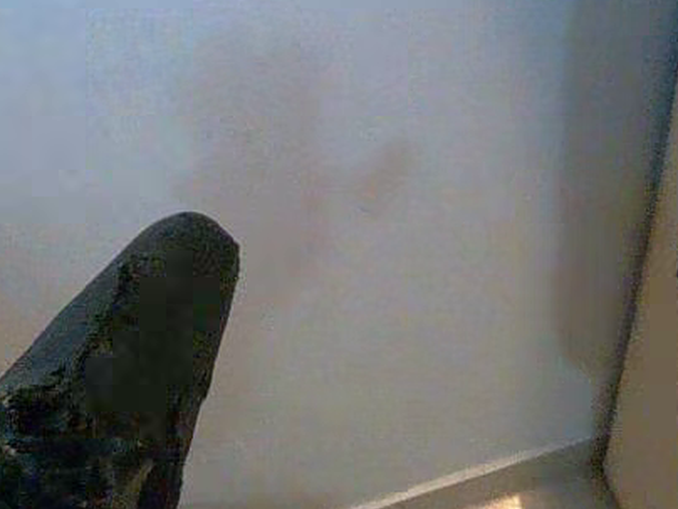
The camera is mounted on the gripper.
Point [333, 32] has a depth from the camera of 30.4 centimeters.
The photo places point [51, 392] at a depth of 6.7 centimeters.
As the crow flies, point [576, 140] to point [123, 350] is 36.0 centimeters.
